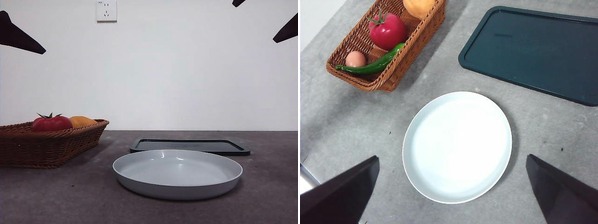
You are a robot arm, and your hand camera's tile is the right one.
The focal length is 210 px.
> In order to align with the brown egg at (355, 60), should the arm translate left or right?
left
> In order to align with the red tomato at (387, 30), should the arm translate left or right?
left
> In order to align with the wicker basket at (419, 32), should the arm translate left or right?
left
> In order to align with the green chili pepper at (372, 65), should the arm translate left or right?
left
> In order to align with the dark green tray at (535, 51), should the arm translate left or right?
right
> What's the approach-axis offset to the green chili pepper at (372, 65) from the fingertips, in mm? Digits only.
363
